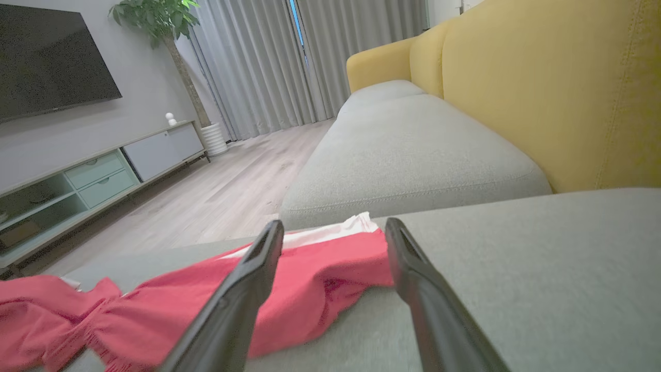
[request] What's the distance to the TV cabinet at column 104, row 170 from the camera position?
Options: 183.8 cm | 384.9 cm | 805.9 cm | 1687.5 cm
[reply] 183.8 cm
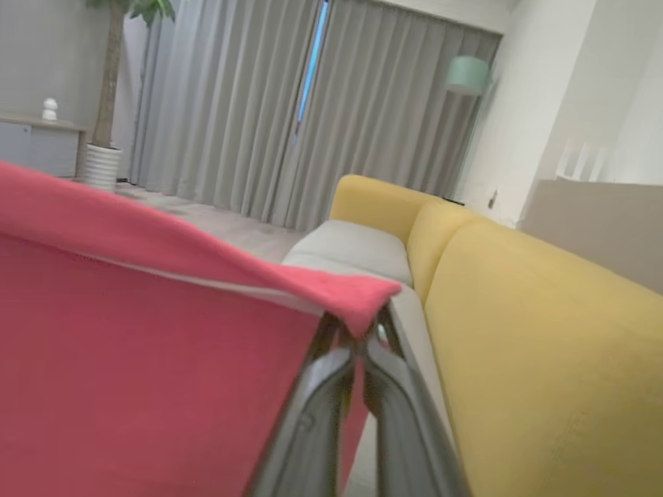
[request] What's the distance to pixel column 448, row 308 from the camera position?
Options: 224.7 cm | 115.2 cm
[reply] 115.2 cm
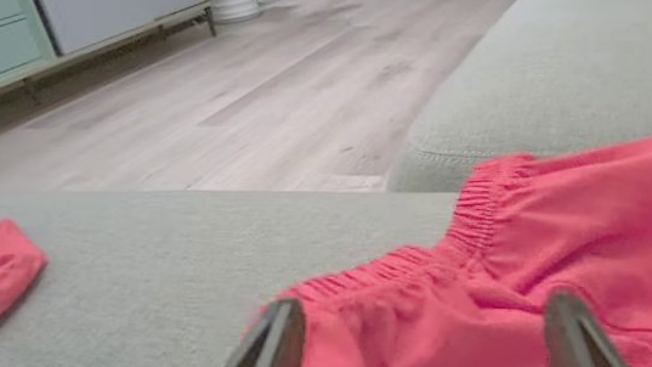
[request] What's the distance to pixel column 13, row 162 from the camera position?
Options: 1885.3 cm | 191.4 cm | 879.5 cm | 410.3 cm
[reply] 191.4 cm
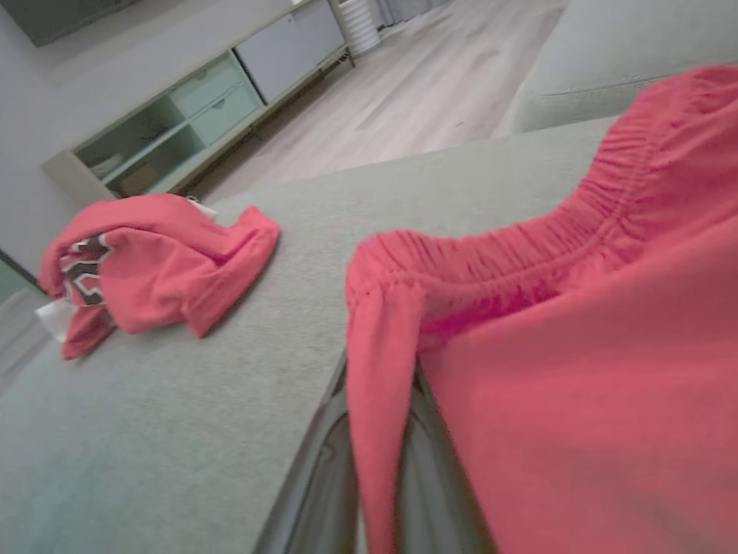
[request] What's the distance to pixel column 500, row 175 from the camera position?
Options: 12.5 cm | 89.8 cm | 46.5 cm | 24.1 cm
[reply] 24.1 cm
